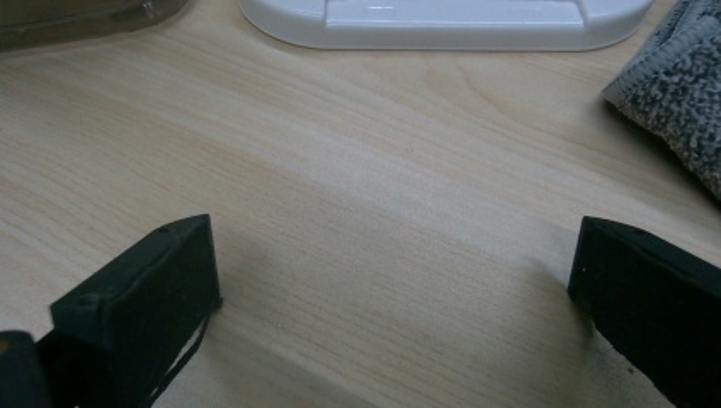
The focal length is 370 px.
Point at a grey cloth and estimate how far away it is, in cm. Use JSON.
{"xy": [664, 90], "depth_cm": 9.9}
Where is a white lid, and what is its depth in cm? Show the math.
Location: (371, 24)
Opposite edges: (255, 25), (638, 25)
Apparent span = 638 - 255 = 383 px
True span ≈ 14.3 cm
Depth = focal length × true span / apparent span = 370 × 14.3 / 383 = 13.8 cm
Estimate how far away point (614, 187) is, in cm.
11.2
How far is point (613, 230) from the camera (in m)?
0.07
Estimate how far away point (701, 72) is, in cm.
9.4
